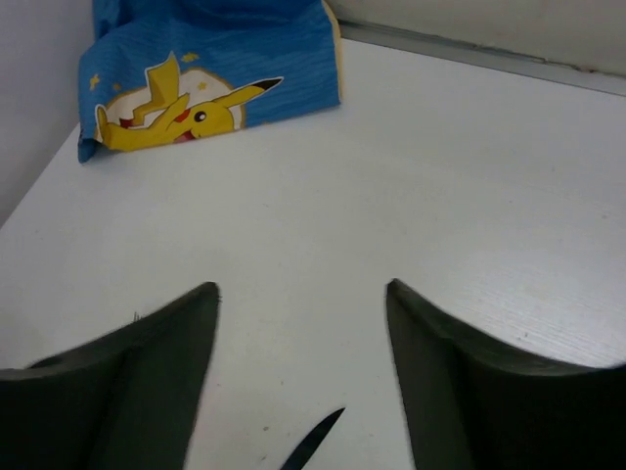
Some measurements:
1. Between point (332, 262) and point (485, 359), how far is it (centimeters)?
36.4
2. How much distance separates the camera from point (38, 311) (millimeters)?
520
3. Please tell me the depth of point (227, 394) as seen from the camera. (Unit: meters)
0.415
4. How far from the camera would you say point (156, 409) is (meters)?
0.089
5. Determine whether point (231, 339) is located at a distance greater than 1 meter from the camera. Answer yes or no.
no
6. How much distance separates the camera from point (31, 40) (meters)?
0.567
